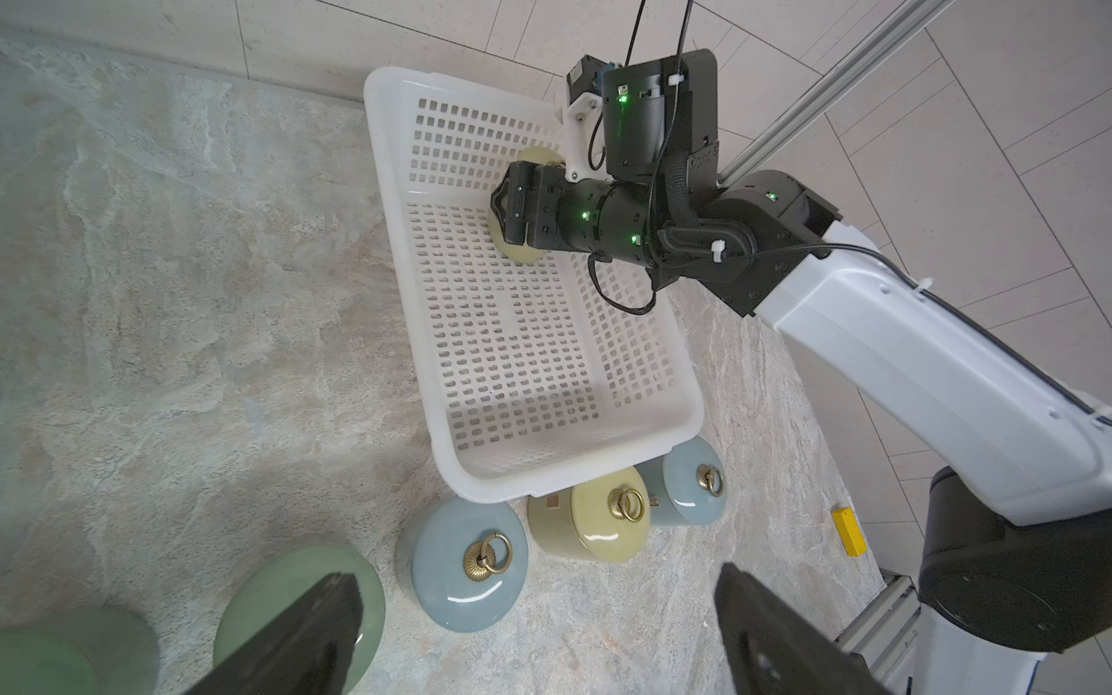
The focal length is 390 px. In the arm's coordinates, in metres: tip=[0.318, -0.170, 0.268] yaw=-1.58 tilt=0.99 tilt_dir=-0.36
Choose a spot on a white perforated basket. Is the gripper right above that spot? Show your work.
White perforated basket: at (394, 240)
Going straight down, the gripper lands at: (387, 562)
Offset right in the image ~ -0.041 m
Offset up in the image ~ 0.199 m
Image right, in the arm's axes = (cos(yaw), sin(yaw)) = (cos(-1.58), sin(-1.58)) = (-0.009, -1.000)
Image up, in the arm's axes = (-sin(yaw), cos(yaw)) = (1.000, -0.009)
Move = offset right * image right + offset up * image up = -0.041 * (-0.009, -1.000) + 0.199 * (1.000, -0.009) = (0.199, 0.039) m
New position = tip + move = (0.318, -0.170) + (0.199, 0.039) = (0.517, -0.131) m
Distance to move = sqrt(0.199**2 + 0.039**2) = 0.203 m
Lined up (within 0.02 m)? 0.203 >= 0.02, so no
